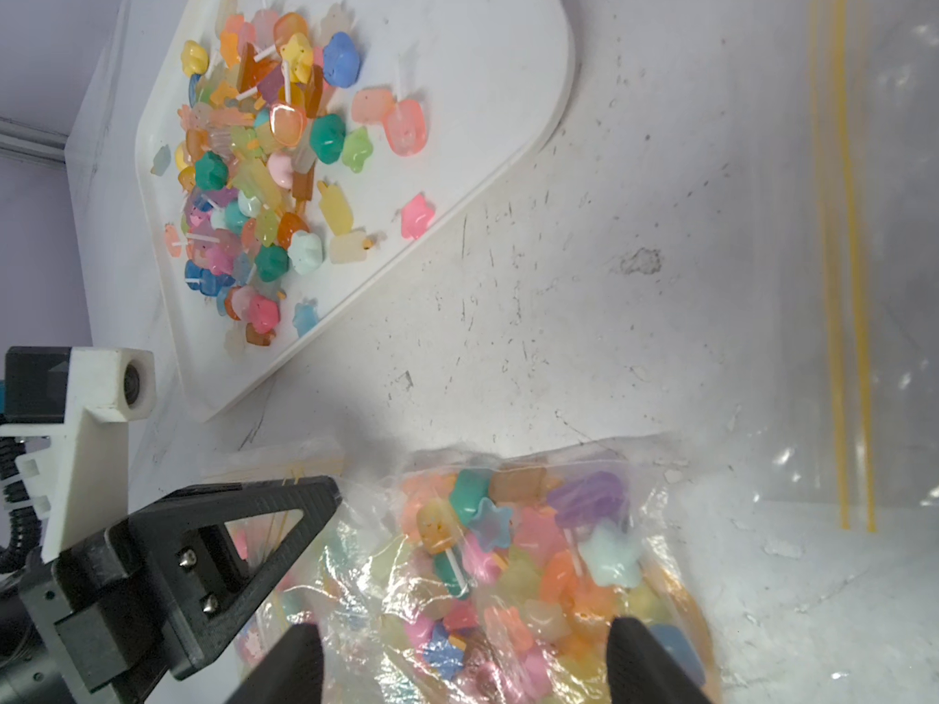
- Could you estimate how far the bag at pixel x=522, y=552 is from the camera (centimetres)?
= 19.2
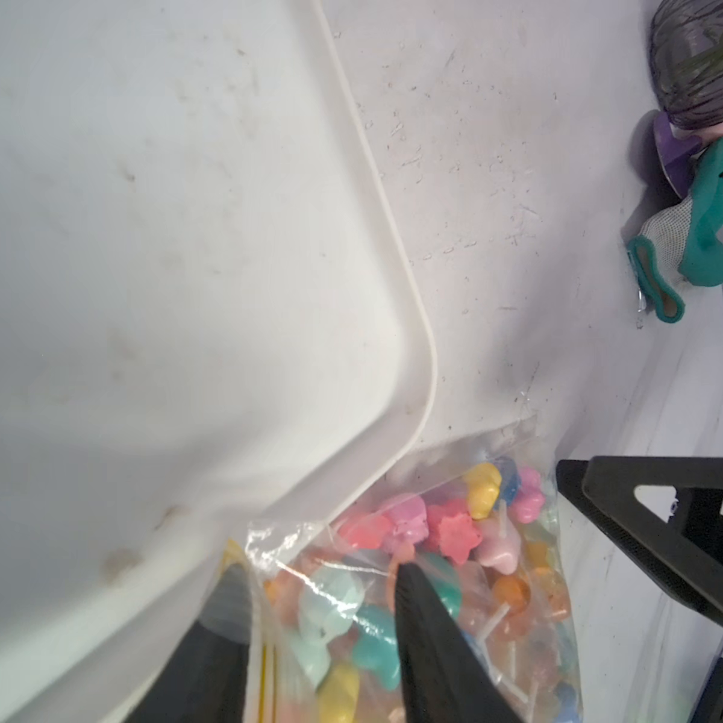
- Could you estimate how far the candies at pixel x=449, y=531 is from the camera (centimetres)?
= 15.4
